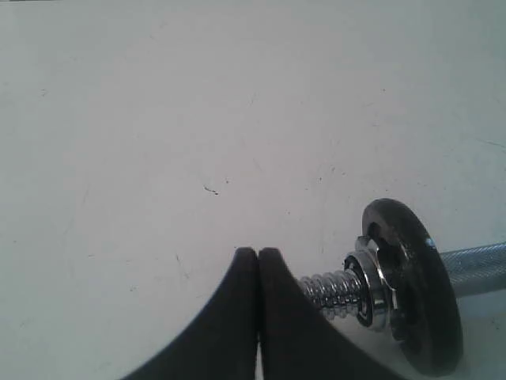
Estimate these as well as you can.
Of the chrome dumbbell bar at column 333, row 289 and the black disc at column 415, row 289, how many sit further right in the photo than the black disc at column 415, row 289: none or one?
none
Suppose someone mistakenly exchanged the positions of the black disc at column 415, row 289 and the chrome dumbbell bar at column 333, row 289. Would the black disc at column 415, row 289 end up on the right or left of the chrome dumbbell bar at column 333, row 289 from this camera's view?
left
